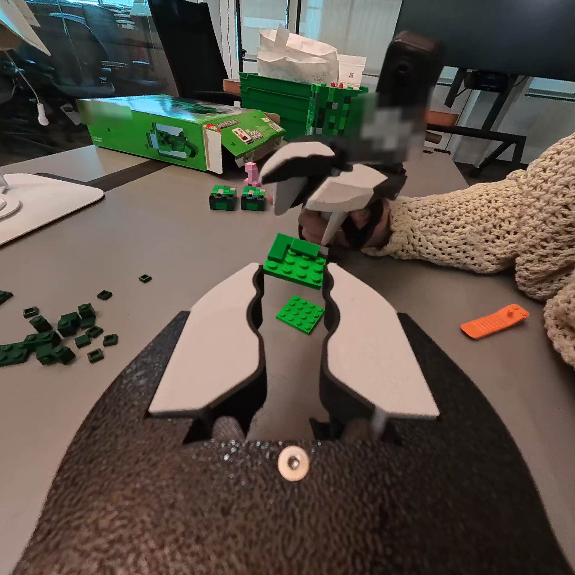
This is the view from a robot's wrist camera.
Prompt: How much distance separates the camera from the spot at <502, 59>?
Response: Approximately 196.2 centimetres

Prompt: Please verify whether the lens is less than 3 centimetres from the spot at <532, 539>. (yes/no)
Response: No

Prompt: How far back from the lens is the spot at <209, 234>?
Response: Approximately 31.3 centimetres

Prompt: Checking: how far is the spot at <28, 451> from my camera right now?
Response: Approximately 13.9 centimetres

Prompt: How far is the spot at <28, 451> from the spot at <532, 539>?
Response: Approximately 20.7 centimetres

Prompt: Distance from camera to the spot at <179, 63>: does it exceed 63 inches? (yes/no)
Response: No

